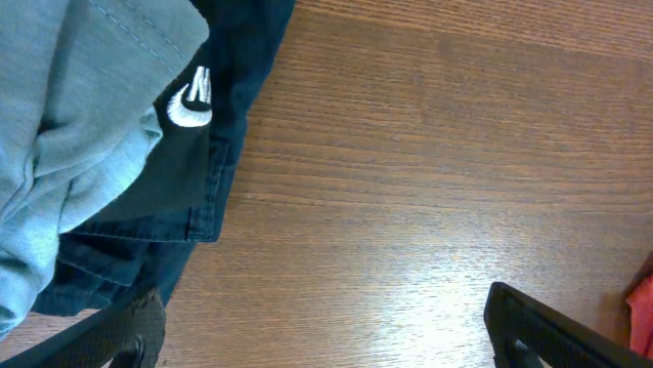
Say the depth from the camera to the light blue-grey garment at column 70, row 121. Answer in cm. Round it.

9 cm.

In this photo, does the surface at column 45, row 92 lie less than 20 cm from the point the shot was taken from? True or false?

True.

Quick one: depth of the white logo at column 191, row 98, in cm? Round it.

13 cm.

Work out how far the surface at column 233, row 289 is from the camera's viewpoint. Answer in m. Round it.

0.20 m.

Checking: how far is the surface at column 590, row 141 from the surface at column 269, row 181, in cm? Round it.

22 cm.

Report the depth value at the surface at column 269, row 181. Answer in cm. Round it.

19 cm.

